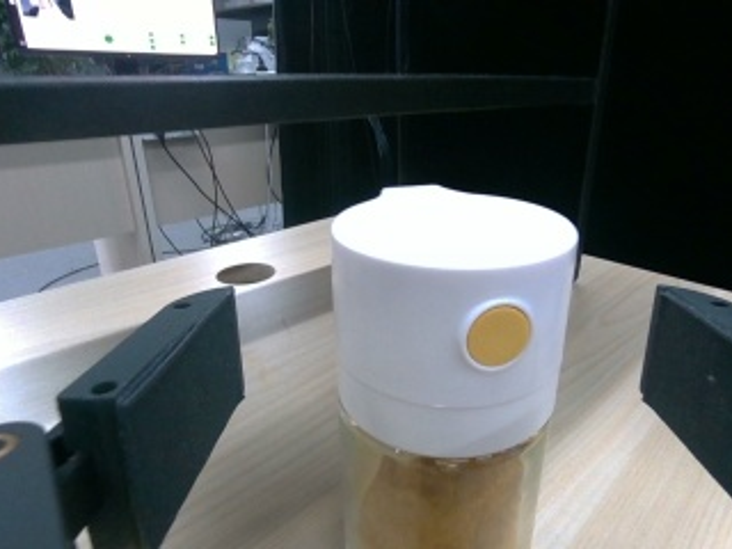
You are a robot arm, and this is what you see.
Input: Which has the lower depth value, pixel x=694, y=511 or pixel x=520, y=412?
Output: pixel x=520, y=412
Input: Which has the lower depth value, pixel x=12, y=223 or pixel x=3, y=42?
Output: pixel x=12, y=223
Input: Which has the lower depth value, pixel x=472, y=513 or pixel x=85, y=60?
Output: pixel x=472, y=513
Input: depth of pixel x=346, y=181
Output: 4.9 feet
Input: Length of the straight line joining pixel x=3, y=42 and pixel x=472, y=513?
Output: 6.0 feet
